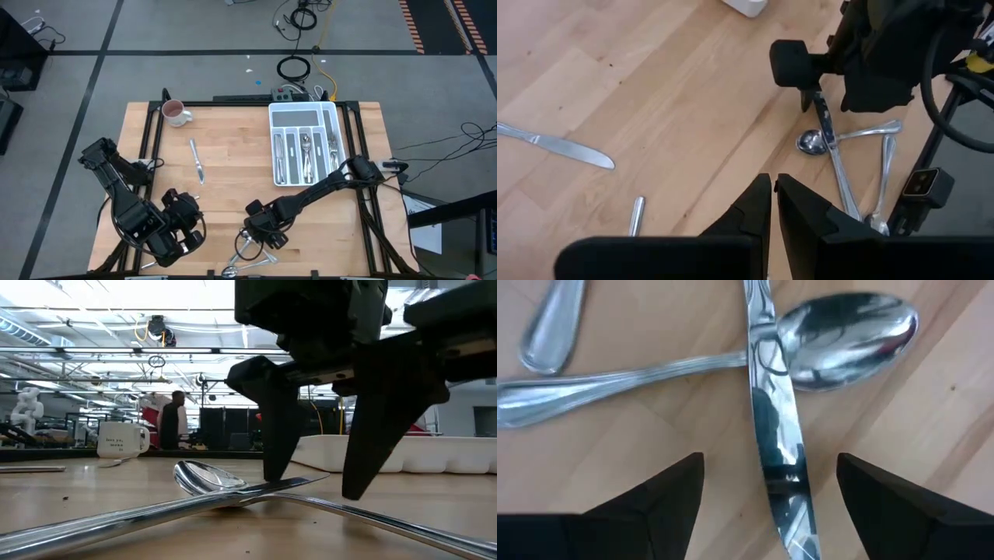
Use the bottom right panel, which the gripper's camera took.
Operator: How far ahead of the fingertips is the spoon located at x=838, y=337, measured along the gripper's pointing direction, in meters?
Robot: 0.007m.
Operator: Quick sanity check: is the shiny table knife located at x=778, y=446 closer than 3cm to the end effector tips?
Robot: Yep.
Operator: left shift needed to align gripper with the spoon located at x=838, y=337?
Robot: Nope.
